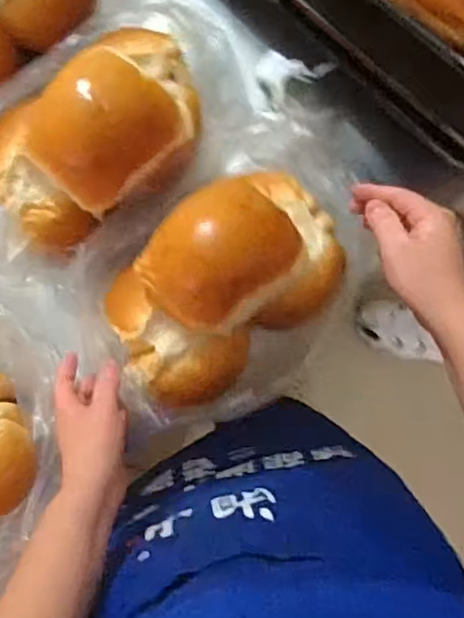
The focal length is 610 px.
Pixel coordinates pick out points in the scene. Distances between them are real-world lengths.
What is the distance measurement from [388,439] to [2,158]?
0.750 m

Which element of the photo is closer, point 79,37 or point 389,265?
point 389,265

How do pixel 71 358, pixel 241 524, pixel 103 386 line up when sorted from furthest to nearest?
pixel 71 358, pixel 103 386, pixel 241 524

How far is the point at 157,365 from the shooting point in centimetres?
53.6

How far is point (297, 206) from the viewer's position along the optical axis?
545 millimetres

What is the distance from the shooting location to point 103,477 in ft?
1.569

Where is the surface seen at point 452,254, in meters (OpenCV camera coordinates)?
(0.165, -0.042, 0.486)

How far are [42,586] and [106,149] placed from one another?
34.6 centimetres

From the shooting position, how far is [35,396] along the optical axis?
552mm

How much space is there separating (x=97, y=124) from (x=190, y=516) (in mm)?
336

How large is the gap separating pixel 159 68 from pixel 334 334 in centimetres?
92.4

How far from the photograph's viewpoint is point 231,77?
0.658 m

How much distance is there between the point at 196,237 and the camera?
467 millimetres

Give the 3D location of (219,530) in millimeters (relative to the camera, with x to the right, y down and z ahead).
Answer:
(-12, 170, 476)

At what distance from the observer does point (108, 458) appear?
0.490 m

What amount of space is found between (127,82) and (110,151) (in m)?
0.058

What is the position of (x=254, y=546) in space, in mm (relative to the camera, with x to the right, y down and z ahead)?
(13, 167, 438)

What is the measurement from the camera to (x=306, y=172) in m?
0.615

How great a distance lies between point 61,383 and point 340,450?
1.014 feet

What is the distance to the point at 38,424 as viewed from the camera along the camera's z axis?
21.60 inches

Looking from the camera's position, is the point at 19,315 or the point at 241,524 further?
the point at 19,315

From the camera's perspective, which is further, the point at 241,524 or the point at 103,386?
the point at 103,386

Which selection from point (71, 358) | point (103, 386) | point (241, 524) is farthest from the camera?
point (71, 358)
